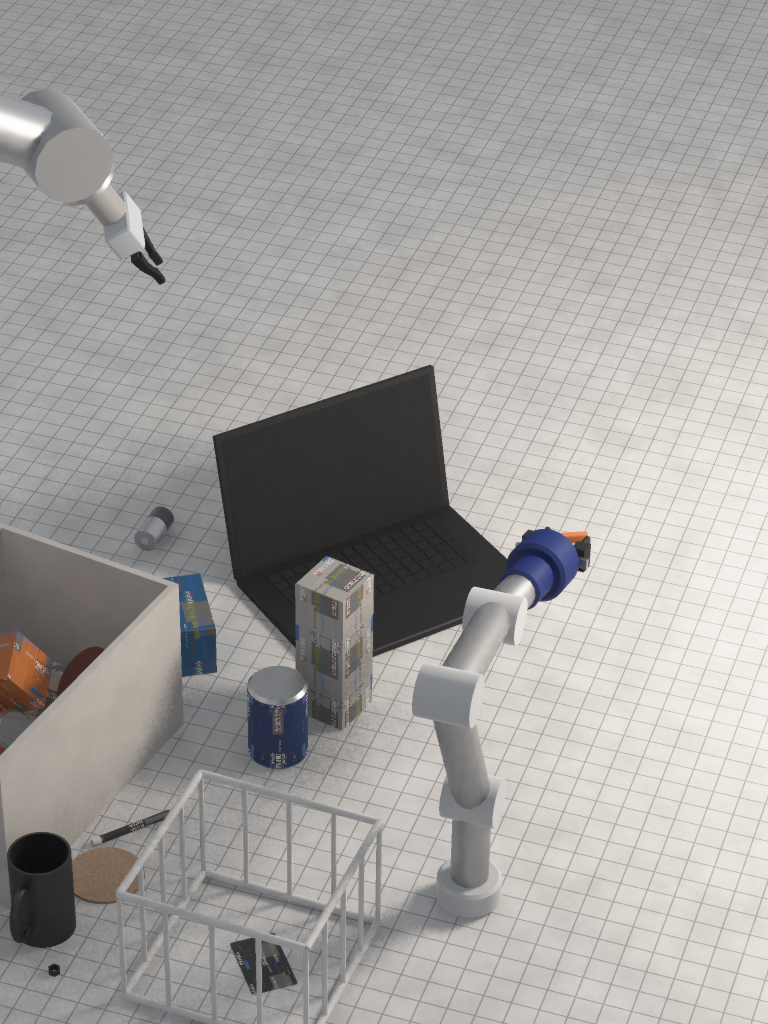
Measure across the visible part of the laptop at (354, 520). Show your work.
True size ≈ 35.0 cm
Endpoints: (315, 402), (396, 647)
Apparent size = sqrt((396 - 315)^2 + (647 - 402)^2) = 258 px
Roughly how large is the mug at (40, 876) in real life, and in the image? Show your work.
True size ≈ 13.1 cm
Endpoints: (39, 832), (44, 947)
Apparent size = sqrt((44 - 39)^2 + (947 - 832)^2) = 115 px
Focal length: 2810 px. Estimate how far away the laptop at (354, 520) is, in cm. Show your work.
Depth = focal length * true size / apparent size = 2810 * 35.0 / 258 = 381.2 cm
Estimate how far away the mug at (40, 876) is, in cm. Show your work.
Depth = focal length * true size / apparent size = 2810 * 13.1 / 115 = 320.1 cm
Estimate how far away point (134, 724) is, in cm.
339.0
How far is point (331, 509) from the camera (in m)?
3.78
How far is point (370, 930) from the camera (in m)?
3.21
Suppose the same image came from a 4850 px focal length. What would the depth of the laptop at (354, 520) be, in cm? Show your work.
Depth = focal length * true size / apparent size = 4850 * 35.0 / 258 = 657.9 cm
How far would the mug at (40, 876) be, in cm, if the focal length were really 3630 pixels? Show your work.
Depth = focal length * true size / apparent size = 3630 * 13.1 / 115 = 413.5 cm
